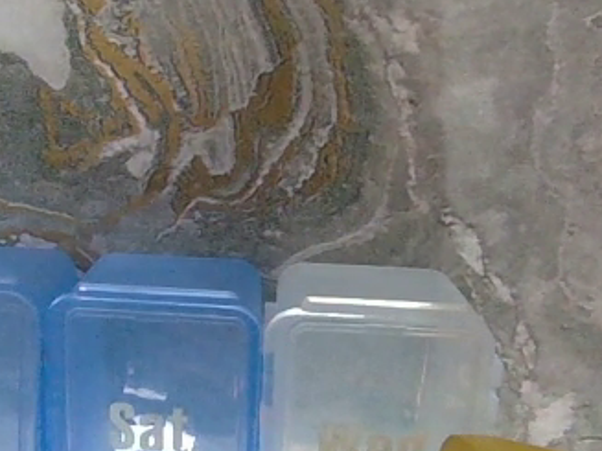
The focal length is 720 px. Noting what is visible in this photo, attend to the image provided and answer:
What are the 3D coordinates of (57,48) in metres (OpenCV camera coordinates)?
(-0.036, -0.027, 0.104)

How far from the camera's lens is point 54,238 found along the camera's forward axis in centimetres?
11.2

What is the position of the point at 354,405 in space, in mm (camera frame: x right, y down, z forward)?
(7, 23, 95)

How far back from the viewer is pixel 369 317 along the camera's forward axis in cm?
9.3

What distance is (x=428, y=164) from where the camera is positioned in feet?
0.359

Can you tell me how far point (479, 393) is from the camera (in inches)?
3.86

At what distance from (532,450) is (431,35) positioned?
0.056 m

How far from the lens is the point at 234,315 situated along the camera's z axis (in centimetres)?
9.1

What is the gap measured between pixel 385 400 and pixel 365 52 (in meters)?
0.048

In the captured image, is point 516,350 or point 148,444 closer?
point 148,444

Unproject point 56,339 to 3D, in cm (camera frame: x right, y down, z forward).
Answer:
(-3.2, 1.5, 9.2)

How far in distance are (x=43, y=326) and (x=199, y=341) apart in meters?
0.021

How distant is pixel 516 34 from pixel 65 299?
0.072 metres

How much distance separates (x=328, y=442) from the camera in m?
0.096

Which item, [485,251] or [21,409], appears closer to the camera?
[21,409]

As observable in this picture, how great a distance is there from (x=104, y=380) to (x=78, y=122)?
0.040 meters

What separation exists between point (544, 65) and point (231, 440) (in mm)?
68

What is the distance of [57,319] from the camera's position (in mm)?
91

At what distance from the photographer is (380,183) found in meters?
0.110

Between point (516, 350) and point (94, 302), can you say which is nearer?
point (94, 302)

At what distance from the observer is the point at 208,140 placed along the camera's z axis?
0.108 m
